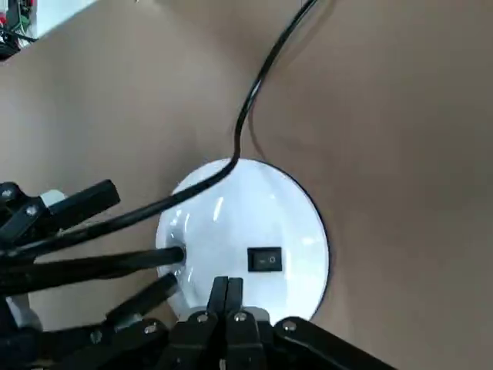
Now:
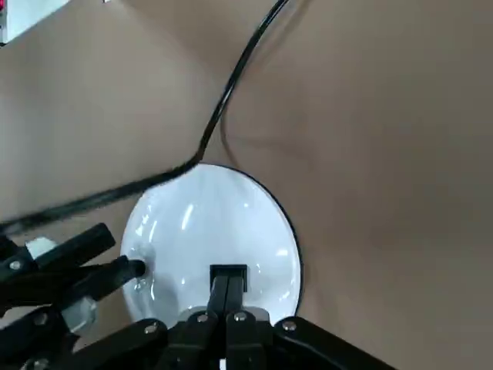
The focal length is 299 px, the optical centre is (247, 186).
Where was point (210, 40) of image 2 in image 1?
[238, 39]
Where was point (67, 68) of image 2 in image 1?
[95, 66]
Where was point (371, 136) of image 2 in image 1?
[397, 131]
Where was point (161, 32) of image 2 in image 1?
[189, 31]
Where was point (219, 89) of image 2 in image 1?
[248, 84]
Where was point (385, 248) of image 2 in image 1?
[410, 236]
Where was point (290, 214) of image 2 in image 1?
[319, 205]
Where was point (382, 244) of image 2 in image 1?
[407, 232]
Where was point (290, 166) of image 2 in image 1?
[319, 160]
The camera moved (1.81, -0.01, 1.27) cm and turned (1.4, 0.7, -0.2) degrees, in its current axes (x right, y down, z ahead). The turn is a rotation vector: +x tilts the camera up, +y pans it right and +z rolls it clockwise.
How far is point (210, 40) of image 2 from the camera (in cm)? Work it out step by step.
Same point in image 1: (238, 39)
Lens distortion: small
Corrected for the turn = (238, 39) rotated by (-1.4, -0.7, 0.2) degrees = (235, 48)
Shift in x = 235 - 210 = 25 px
Pixels from centre = 235 - 247 = -12 px
Depth = (focal length * move right - pixels from centre * move ahead) / shift = (299 * 1.81 - (-12) * 1.27) / 25 = (541.19 - (-15.24)) / 25 = 556.43 / 25 = 22.3 cm
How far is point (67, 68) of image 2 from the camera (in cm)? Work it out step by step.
Same point in image 1: (95, 66)
Lens distortion: small
Corrected for the turn = (95, 66) rotated by (-1.4, -0.7, 0.2) degrees = (92, 73)
Shift in x = 92 - 67 = 25 px
Pixels from centre = 92 - 247 = -155 px
Depth = (focal length * move right - pixels from centre * move ahead) / shift = (299 * 1.81 - (-155) * 1.27) / 25 = (541.19 - (-196.85)) / 25 = 738.04 / 25 = 29.5 cm
